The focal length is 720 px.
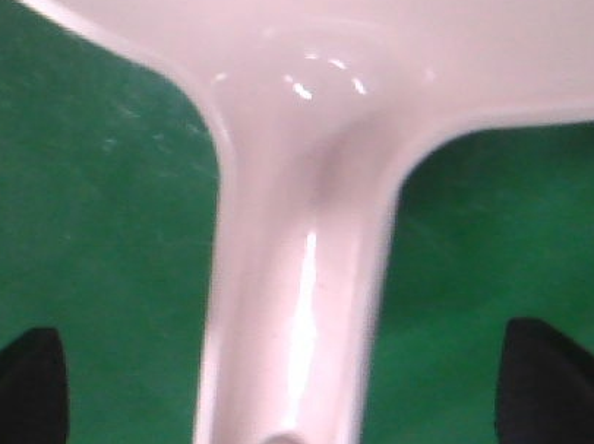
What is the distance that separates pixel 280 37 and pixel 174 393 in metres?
0.175

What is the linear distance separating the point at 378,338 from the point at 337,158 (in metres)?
0.120

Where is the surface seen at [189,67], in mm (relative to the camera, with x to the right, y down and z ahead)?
(-17, -24, 113)

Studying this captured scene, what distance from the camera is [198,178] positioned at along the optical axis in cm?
20.8

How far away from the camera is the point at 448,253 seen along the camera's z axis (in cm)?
20.1

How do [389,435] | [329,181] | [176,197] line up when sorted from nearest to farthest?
[329,181] → [176,197] → [389,435]

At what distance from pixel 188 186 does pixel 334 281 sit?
0.101m

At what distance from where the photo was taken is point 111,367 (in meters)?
0.262

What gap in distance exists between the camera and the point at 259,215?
0.115 metres

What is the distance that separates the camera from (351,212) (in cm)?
11.4

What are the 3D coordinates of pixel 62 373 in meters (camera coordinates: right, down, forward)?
(-0.035, 0.023, 0.109)

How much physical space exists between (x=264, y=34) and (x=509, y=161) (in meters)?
0.088

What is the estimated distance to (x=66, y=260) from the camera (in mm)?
237

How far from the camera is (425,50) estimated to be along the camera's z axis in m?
0.120

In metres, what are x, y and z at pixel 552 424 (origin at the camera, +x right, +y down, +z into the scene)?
(0.035, 0.027, 0.101)

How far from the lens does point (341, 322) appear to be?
0.120m

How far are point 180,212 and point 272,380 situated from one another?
99mm

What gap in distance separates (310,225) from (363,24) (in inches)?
1.45

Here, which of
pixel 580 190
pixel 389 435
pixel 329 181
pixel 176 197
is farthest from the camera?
pixel 389 435

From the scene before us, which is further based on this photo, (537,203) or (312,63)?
(537,203)

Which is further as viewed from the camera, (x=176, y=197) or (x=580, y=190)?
(x=176, y=197)

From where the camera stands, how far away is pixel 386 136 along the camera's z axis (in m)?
0.112

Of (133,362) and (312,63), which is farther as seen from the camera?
(133,362)
